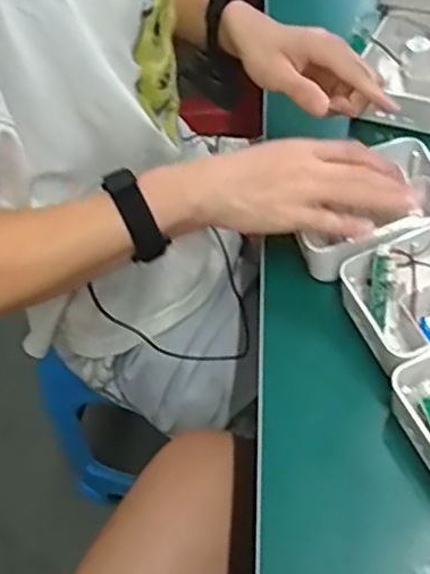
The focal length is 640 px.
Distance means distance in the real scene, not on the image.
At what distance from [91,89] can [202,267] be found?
0.905 ft

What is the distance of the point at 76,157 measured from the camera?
553 millimetres

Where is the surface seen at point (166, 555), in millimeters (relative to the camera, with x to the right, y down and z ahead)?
(-43, 239, 559)

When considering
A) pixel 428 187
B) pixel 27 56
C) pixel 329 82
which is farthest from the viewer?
pixel 329 82

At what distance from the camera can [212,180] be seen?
0.500m

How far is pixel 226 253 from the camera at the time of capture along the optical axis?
77.7 cm

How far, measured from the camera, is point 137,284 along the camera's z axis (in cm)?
69.6

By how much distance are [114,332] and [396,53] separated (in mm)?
420

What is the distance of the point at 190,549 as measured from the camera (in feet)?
1.831

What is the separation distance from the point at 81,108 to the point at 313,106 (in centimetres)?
18.1

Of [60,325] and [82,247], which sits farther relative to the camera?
[60,325]

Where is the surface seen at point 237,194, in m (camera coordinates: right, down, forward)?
(0.018, -0.070, 0.496)

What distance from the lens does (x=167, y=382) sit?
0.721 metres

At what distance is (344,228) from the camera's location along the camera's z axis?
478mm

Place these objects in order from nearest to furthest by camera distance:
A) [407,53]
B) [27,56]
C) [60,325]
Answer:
[27,56], [407,53], [60,325]

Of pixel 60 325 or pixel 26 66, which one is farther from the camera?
pixel 60 325

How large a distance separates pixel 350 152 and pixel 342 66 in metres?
0.076

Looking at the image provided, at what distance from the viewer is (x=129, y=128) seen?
0.559 m

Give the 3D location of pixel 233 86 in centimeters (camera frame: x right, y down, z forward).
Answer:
(2.0, -19.5, 64.8)

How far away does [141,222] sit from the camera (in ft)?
1.688

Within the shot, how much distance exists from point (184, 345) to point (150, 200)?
253mm

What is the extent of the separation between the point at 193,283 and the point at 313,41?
0.966 feet

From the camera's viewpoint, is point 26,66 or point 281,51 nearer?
point 26,66
